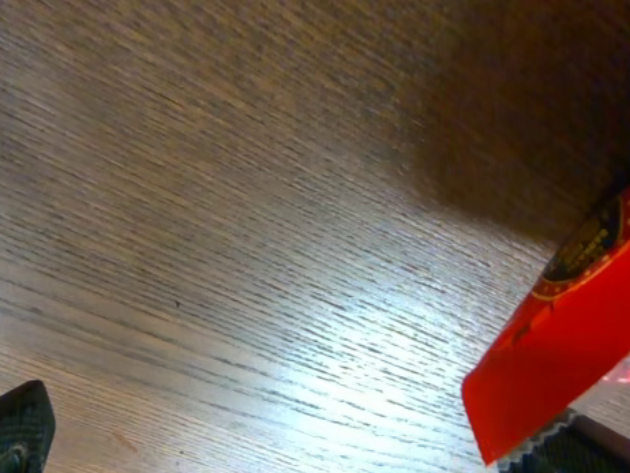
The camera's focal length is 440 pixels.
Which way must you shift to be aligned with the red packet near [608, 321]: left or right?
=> right
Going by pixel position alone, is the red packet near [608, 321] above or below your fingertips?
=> above
